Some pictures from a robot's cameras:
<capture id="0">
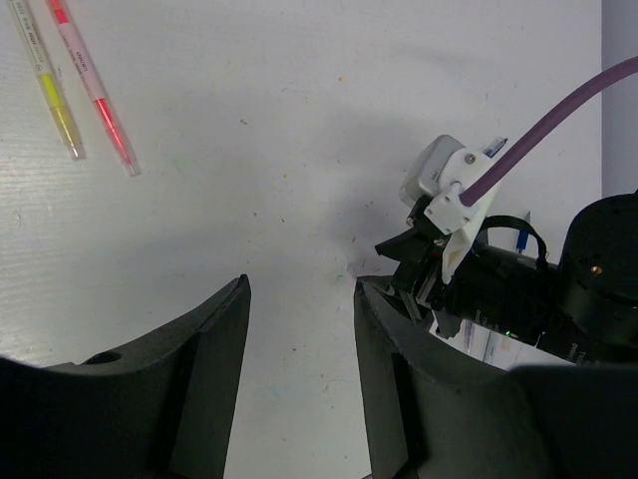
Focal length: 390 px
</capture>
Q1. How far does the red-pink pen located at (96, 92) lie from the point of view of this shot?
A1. 26.0cm

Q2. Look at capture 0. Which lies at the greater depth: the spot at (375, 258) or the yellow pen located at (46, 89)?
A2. the spot at (375, 258)

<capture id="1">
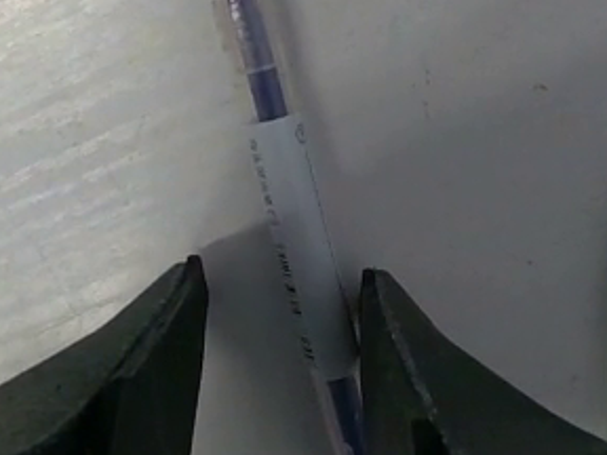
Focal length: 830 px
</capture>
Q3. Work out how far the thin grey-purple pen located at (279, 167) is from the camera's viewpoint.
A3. 14.6cm

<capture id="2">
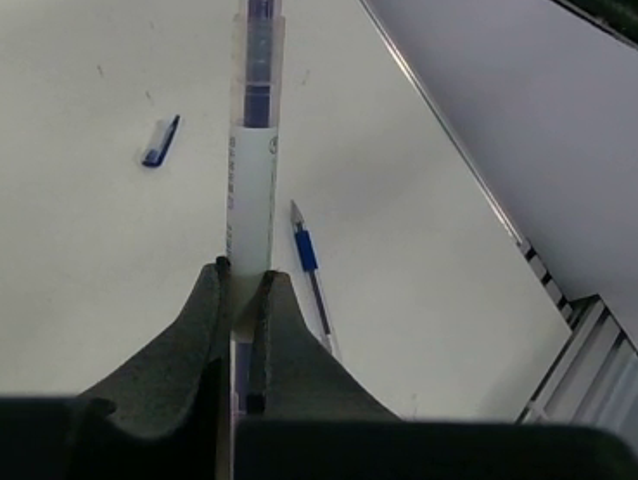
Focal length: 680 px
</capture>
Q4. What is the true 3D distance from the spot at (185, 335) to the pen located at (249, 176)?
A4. 4.4cm

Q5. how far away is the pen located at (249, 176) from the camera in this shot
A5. 13.8cm

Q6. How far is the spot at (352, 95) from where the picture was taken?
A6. 58.8cm

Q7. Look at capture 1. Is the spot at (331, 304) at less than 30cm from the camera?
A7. yes

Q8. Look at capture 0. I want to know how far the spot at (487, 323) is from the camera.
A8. 26.1cm

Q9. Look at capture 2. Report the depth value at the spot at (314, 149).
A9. 53.9cm

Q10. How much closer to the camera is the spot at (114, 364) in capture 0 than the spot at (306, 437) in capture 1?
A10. 9.4cm

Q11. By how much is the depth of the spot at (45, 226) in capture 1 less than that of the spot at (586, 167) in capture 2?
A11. 50.1cm

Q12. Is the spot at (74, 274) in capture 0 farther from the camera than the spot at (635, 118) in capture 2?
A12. no

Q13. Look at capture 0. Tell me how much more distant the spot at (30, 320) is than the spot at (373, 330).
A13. 15.1cm

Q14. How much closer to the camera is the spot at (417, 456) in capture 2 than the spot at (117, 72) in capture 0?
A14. 23.5cm

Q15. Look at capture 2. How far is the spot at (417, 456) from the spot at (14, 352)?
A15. 36.7cm

